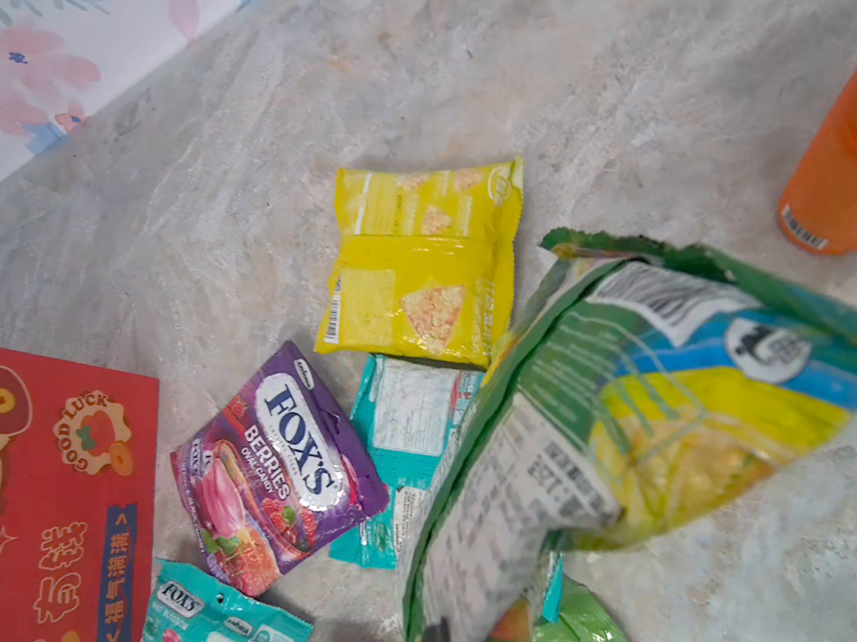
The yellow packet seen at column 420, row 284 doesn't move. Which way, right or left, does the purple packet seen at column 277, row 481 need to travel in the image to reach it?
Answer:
right
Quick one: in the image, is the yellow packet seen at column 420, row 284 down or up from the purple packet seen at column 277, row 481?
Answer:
up
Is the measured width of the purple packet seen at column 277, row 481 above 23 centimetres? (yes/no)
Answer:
No.
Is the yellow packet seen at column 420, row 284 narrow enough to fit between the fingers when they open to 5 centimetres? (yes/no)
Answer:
No.
